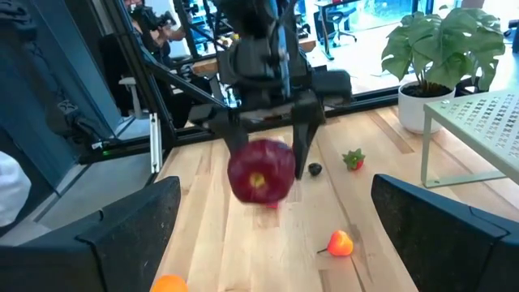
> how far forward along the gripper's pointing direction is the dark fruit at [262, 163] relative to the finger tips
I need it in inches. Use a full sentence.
Looking down the gripper's axis, the fingertips are behind the dark fruit at [262, 163] by 5 inches.
